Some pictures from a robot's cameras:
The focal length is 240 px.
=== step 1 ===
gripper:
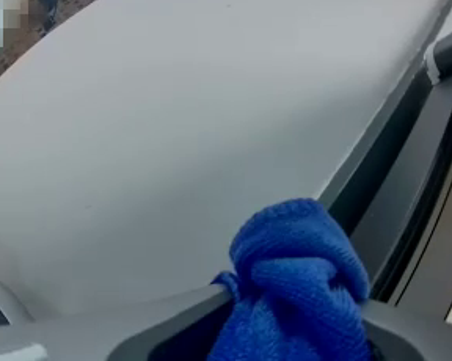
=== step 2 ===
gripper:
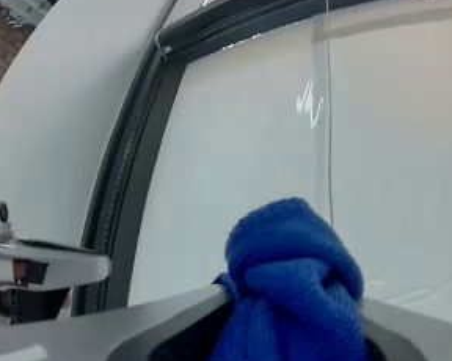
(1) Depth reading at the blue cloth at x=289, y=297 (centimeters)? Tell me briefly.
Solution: 7.2cm or so.
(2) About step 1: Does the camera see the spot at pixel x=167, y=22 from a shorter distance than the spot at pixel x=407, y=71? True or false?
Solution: true
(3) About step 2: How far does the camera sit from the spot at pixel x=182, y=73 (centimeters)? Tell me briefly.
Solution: I'd estimate 65.5cm.
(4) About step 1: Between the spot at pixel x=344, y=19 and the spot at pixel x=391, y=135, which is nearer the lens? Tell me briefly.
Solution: The spot at pixel x=391, y=135 is closest.
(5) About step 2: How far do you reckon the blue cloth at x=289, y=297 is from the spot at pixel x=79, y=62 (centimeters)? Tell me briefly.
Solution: They're about 66.4cm apart.
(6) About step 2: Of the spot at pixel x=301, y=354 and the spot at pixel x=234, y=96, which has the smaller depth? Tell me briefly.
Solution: The spot at pixel x=301, y=354 is closer.
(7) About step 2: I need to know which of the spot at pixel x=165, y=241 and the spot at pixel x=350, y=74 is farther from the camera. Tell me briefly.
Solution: Probably the spot at pixel x=165, y=241.
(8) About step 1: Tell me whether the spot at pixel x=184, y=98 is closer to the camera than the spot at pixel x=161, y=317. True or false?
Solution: false
